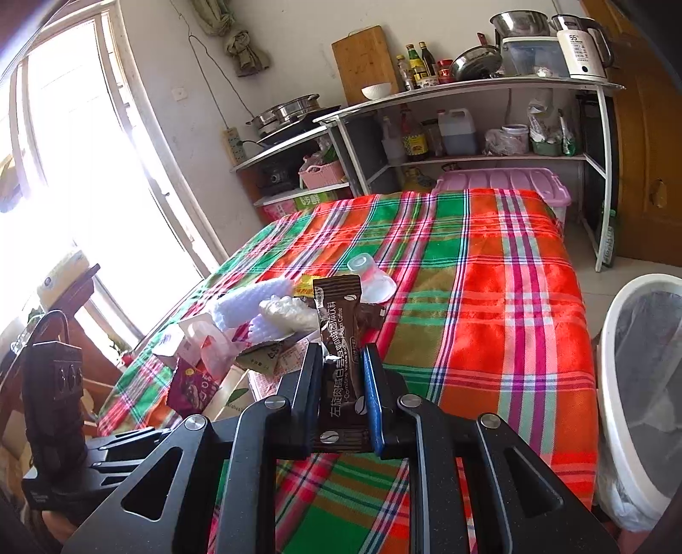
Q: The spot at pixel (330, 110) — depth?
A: About 41.3 inches
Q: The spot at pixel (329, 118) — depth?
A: About 34.7 inches
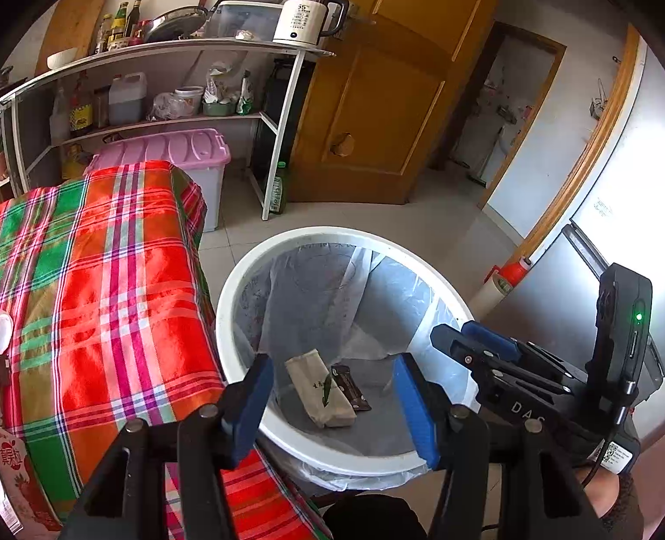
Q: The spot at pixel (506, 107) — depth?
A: About 90.8 inches
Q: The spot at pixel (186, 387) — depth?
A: About 5.2 inches
